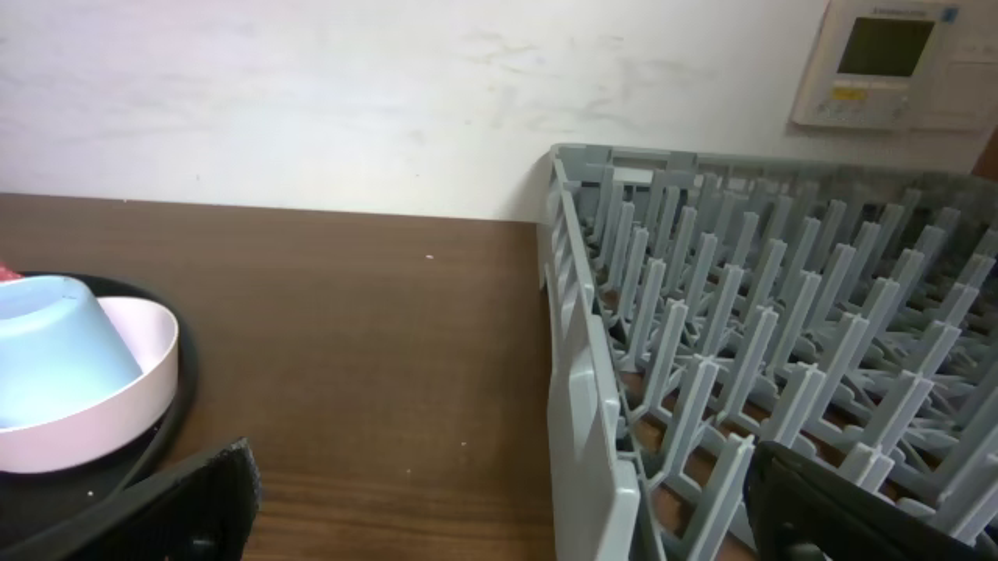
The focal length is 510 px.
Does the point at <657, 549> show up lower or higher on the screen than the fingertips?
Lower.

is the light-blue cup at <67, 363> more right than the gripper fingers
No.

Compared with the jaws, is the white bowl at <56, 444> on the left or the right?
Left.

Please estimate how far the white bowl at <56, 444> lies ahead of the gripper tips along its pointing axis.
About 12.7 centimetres.

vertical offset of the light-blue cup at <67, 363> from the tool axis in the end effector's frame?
Down: 8.0 centimetres.

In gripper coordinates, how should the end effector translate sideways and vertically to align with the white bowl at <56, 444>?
Left: 22.8 centimetres, down: 11.5 centimetres.

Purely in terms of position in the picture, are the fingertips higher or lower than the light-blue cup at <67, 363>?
Lower.

